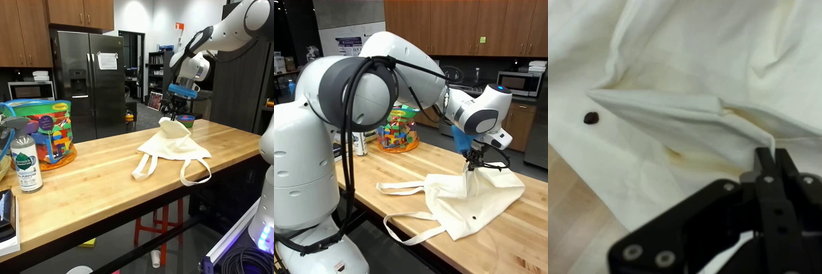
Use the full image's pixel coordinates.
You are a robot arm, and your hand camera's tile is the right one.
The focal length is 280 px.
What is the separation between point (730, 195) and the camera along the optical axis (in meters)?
0.111

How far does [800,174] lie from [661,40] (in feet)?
0.635

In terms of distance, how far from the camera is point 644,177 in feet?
0.955

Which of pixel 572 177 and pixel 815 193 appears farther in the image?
pixel 572 177

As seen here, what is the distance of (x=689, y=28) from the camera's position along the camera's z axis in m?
0.267

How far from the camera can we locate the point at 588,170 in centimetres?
29.3

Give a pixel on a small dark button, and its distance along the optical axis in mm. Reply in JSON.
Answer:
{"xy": [591, 118], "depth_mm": 280}

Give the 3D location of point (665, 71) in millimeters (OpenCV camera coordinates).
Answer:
(-18, -63, 273)

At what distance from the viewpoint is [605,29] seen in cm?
26.1

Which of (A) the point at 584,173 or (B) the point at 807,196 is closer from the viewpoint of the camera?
(B) the point at 807,196

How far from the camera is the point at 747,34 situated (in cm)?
26.6

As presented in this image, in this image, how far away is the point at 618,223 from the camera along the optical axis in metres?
0.319

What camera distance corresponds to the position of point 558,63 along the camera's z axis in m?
0.264

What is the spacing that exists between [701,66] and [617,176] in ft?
0.456

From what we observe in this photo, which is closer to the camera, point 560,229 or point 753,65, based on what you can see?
point 753,65

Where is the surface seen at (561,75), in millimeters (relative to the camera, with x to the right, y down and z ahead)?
(-110, -56, 271)

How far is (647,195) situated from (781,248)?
0.231 metres

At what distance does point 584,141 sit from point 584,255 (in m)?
0.131
